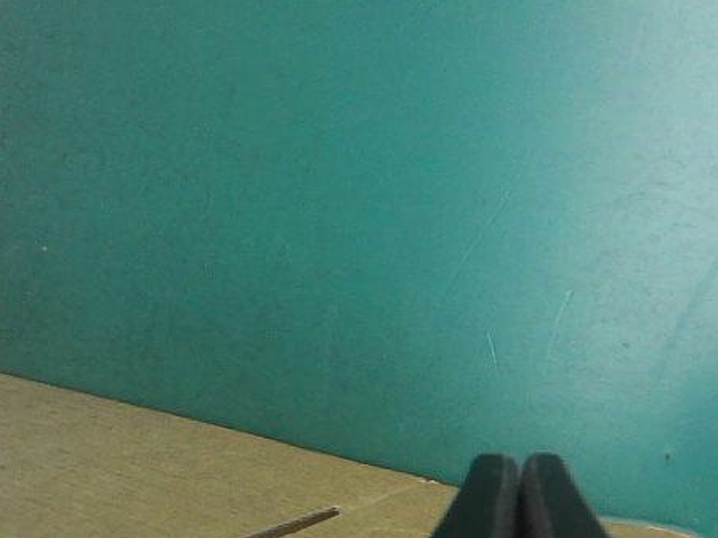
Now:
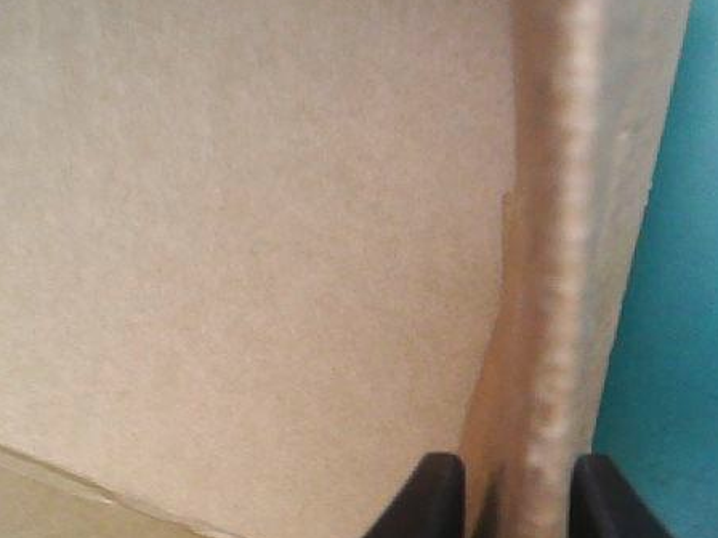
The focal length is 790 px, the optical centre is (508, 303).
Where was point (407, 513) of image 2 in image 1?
on the gripper
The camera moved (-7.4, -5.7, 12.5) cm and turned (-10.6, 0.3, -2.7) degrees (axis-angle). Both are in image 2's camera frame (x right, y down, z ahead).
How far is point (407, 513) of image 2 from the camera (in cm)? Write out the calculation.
Same point in image 1: it moves with the camera, so can't triangulate
Depth ~ 9.7 cm
